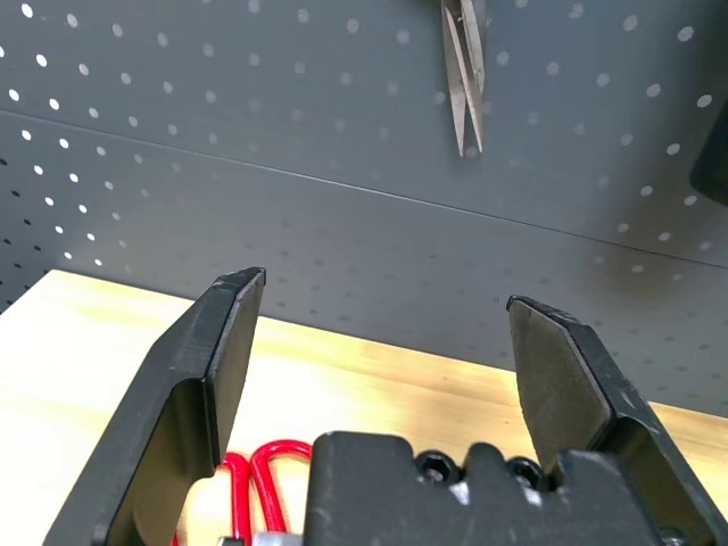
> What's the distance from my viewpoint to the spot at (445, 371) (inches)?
13.0 in
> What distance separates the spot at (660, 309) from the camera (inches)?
11.1 in
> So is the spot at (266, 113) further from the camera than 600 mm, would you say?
no
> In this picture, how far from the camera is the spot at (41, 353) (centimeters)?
30.7 cm
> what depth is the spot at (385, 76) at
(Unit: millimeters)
220 mm
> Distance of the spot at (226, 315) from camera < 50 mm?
no
